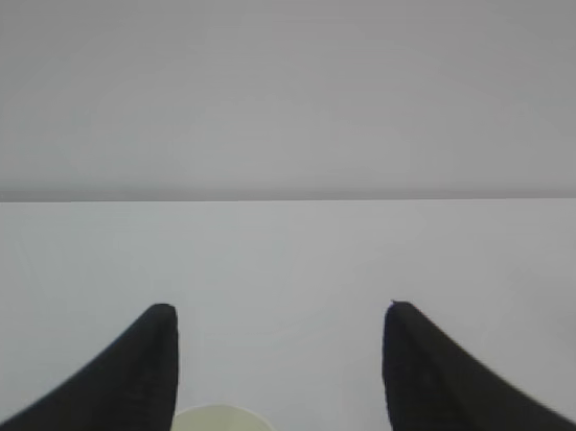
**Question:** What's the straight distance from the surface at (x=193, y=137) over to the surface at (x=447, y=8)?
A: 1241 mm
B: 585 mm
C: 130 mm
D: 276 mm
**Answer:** D

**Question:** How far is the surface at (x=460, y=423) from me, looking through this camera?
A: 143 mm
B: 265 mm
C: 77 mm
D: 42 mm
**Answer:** C

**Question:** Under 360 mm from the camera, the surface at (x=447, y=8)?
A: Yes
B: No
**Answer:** B

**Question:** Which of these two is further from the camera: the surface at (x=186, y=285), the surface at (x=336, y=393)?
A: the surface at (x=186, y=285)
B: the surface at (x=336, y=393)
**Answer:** A

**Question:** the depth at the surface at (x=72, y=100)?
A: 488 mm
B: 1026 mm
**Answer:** A

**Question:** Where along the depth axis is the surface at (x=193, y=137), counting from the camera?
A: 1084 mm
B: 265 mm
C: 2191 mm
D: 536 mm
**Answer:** D

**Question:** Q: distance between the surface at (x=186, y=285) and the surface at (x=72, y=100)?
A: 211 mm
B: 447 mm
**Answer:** A

